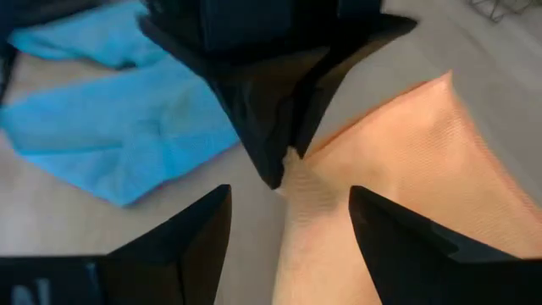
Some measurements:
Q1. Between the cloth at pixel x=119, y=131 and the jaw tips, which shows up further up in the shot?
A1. The cloth at pixel x=119, y=131 is further up in the shot.

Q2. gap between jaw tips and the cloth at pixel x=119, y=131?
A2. Around 9 in, I'd say.

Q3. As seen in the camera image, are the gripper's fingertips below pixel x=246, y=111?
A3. Yes.

